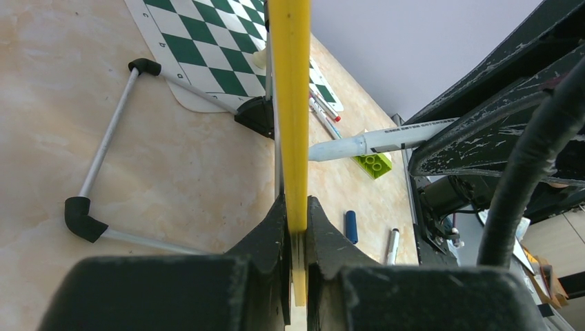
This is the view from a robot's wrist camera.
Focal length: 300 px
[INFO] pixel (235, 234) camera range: 222 millimeters
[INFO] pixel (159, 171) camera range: 204 millimeters
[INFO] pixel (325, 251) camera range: 83 millimeters
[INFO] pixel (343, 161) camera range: 422 millimeters
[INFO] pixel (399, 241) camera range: 408 millimeters
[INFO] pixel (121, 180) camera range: 182 millimeters
